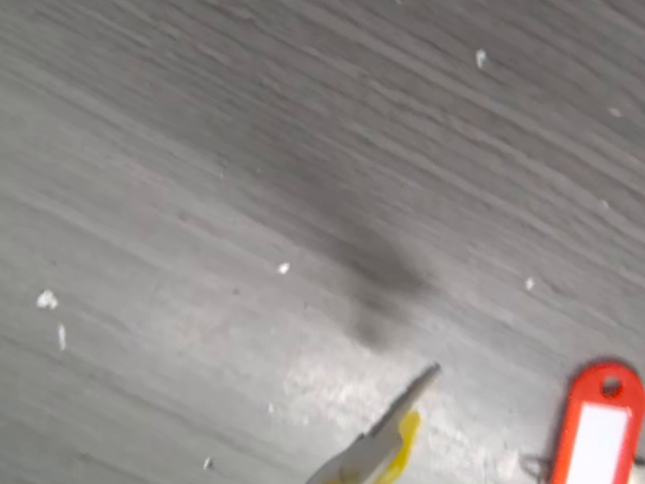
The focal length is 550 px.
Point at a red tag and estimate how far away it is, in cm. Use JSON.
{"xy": [606, 408], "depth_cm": 15.8}
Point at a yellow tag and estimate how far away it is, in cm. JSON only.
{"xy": [414, 419], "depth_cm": 16.3}
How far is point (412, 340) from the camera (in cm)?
15.9
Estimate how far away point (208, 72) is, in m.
0.14
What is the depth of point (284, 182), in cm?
14.7
